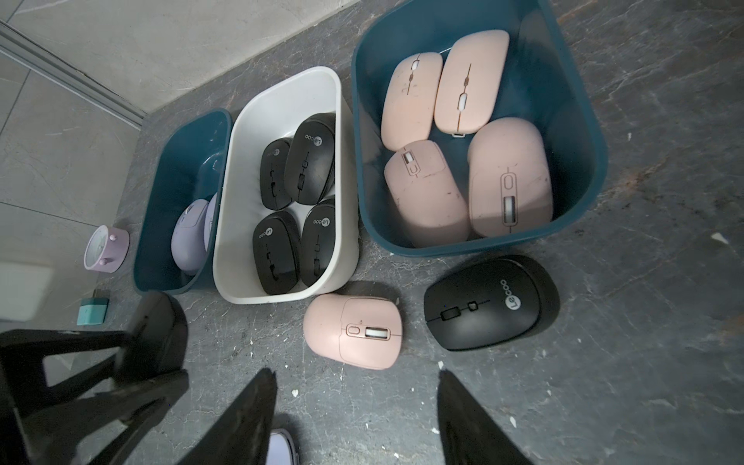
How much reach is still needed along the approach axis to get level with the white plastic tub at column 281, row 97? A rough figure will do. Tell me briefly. Approx. 30 cm.
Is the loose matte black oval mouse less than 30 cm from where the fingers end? Yep
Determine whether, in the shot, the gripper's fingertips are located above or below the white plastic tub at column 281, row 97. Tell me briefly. The gripper's fingertips appear below the white plastic tub at column 281, row 97 in the shot.
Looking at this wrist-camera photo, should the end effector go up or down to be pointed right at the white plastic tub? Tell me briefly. That's a move up.
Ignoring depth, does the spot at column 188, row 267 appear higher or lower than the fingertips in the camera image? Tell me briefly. In the camera image, the spot at column 188, row 267 appears higher than the fingertips.
